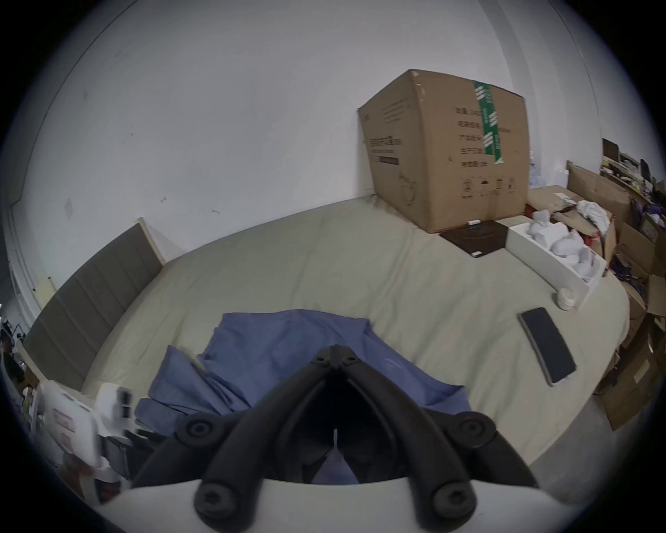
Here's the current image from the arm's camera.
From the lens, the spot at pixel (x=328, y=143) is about 0.92 m away.
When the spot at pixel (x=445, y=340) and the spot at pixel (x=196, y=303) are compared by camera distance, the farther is the spot at pixel (x=196, y=303).
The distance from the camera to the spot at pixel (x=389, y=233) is 0.62 m.
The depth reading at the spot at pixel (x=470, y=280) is 0.36 m.
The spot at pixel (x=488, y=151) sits 0.42 m from the camera.
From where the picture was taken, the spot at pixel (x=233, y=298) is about 0.51 m away.
